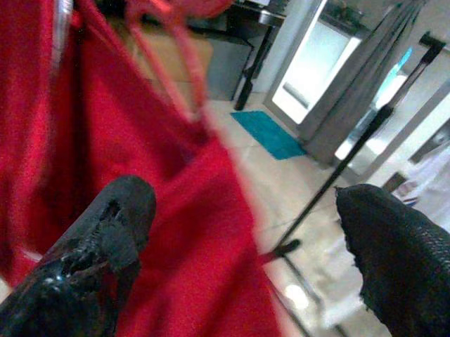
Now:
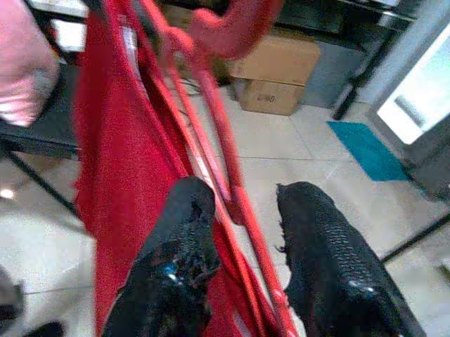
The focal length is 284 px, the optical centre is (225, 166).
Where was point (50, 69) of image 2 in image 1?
out of view
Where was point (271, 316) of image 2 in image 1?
moved
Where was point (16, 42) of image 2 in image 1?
out of view
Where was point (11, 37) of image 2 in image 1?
out of view
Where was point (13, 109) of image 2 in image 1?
out of view
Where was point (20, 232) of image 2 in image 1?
out of view
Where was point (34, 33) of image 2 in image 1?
out of view
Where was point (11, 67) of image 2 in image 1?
out of view
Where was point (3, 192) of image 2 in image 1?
out of view
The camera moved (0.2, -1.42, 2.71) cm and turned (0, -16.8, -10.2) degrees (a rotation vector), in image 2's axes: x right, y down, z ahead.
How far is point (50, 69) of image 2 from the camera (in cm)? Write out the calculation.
Match in image 1: out of view, so can't triangulate
Depth ≈ 77.1 cm
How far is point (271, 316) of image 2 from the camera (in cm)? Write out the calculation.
Match in image 1: it moved, so can't triangulate
Depth ≈ 10.0 cm
